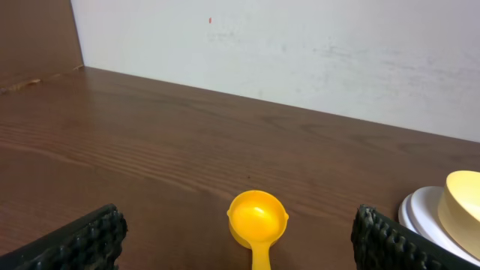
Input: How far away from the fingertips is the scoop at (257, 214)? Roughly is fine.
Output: 22 cm
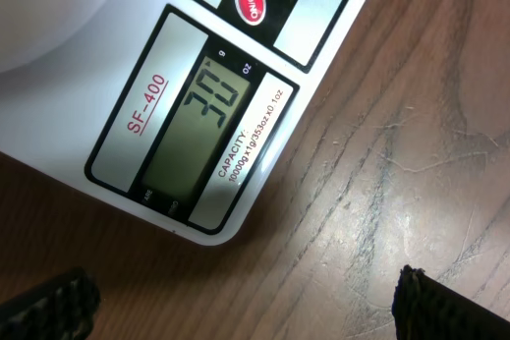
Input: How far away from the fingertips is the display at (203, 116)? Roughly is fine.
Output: 6 cm
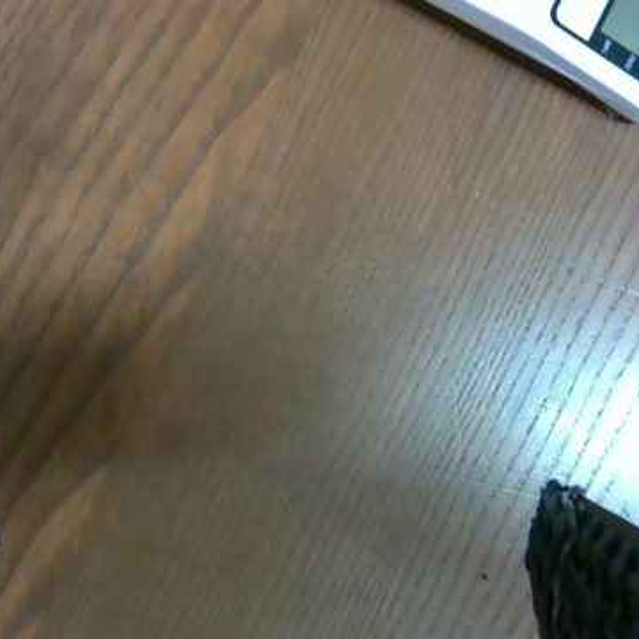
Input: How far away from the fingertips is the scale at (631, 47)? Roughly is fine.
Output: 21 cm
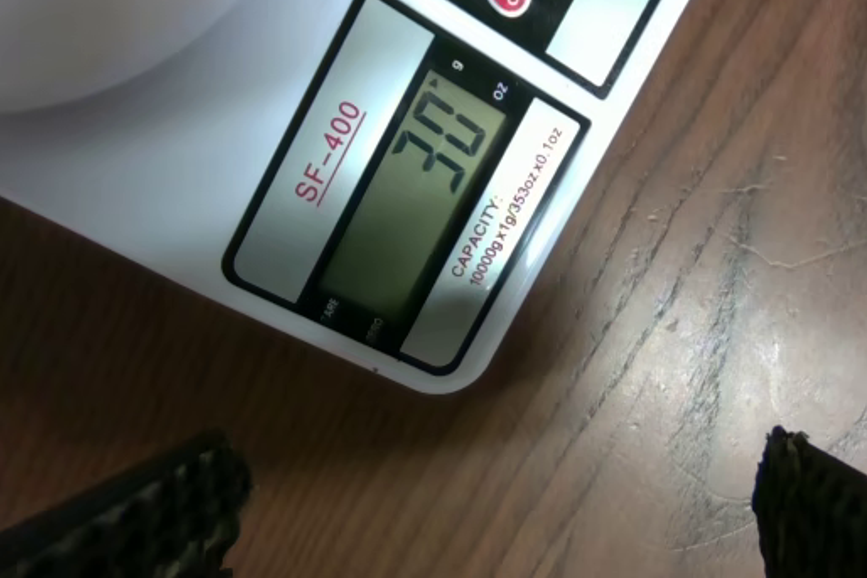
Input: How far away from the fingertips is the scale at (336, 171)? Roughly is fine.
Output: 7 cm
